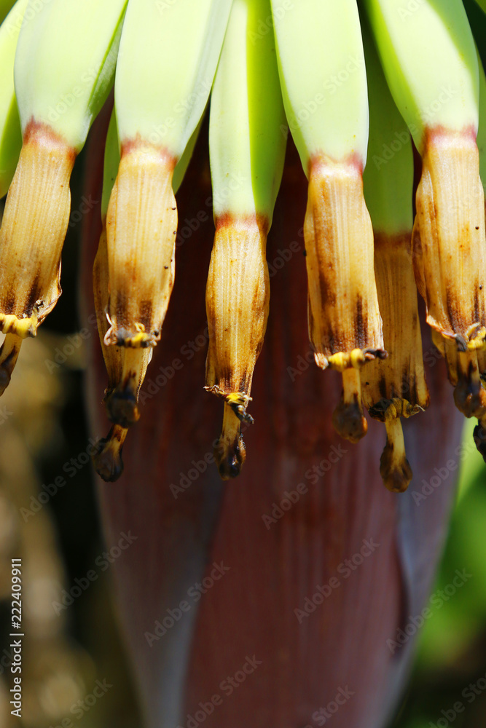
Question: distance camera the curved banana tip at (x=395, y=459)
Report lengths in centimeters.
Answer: 18.0 centimeters

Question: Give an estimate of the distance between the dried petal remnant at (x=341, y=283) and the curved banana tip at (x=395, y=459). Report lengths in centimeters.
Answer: 3.8 centimeters

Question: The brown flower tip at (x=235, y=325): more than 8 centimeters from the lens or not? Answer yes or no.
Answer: yes

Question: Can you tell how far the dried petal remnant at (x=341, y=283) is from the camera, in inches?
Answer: 6.3 inches

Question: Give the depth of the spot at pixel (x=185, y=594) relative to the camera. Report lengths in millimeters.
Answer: 222 millimeters

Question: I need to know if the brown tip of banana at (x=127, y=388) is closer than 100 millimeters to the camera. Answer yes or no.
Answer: no

